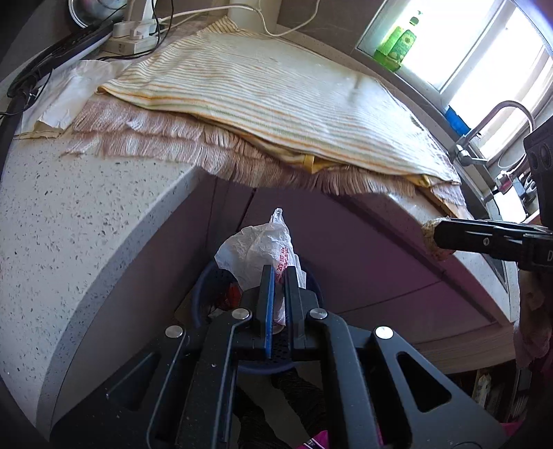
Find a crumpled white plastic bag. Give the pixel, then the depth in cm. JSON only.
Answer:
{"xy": [258, 247], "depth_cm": 12.8}

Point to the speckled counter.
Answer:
(69,214)

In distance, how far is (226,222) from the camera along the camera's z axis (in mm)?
461

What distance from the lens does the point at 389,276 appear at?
1.199 feet

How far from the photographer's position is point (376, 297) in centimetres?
43.7

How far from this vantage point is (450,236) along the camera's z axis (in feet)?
0.349

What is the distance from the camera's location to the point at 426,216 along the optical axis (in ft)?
0.785

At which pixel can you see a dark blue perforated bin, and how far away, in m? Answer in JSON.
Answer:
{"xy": [207, 287], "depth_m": 0.389}

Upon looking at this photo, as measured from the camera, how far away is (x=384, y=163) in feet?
0.743

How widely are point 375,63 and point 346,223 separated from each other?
608 mm

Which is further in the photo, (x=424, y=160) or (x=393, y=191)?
(x=424, y=160)

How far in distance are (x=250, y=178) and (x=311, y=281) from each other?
0.990ft

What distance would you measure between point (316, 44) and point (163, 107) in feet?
2.192

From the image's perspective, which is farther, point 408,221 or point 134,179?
point 408,221

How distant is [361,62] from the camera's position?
533mm

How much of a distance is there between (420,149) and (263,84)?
0.270 meters

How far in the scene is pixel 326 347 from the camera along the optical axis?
61 mm

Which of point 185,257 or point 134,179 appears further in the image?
point 185,257

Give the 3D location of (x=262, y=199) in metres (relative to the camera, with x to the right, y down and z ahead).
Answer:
(-0.026, -0.033, 0.357)

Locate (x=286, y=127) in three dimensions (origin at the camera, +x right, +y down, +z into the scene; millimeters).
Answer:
(8, -89, 194)

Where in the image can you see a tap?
[484,124]

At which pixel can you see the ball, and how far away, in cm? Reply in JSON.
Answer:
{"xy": [429, 238], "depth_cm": 12.3}
